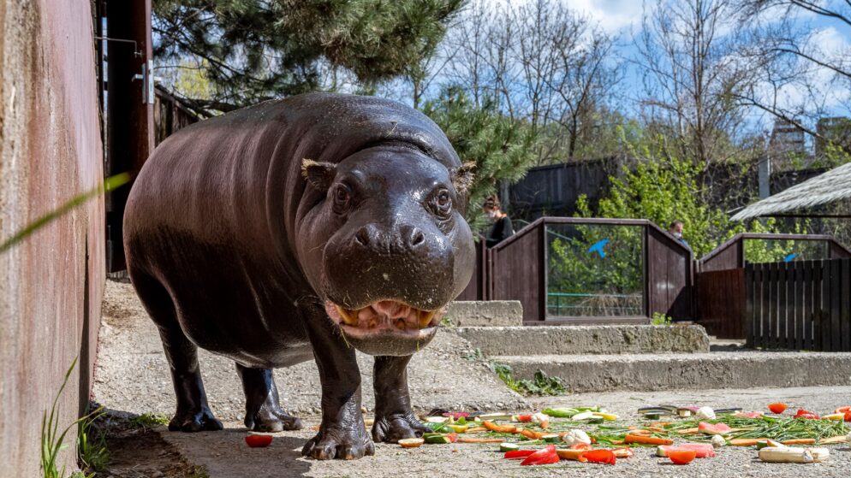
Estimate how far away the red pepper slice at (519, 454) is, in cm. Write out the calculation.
Endpoints: (504, 453), (535, 451)
Actual span: about 12.6 cm
Span in the image = sqrt((535 - 504)^2 + (453 - 451)^2) = 31 px
Focal length: about 950 px
Depth = focal length * actual span / span in the image = 950 * 12.6 / 31 = 386.1 cm
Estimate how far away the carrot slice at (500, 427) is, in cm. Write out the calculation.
Endpoints: (482, 423), (517, 431)
Actual span: about 17.4 cm
Span in the image = sqrt((517 - 482)^2 + (431 - 423)^2) = 36 px
Depth = focal length * actual span / span in the image = 950 * 17.4 / 36 = 459.2 cm
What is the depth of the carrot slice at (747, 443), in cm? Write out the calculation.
Endpoints: (730, 442), (767, 442)
Actual span: about 16.2 cm
Span in the image = 767 - 730 = 37 px
Depth = focal length * actual span / span in the image = 950 * 16.2 / 37 = 415.9 cm
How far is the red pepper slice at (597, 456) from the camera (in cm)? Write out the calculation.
Endpoints: (579, 456), (616, 460)
Actual span: about 14.2 cm
Span in the image = sqrt((616 - 579)^2 + (460 - 456)^2) = 37 px
Depth = focal length * actual span / span in the image = 950 * 14.2 / 37 = 364.6 cm
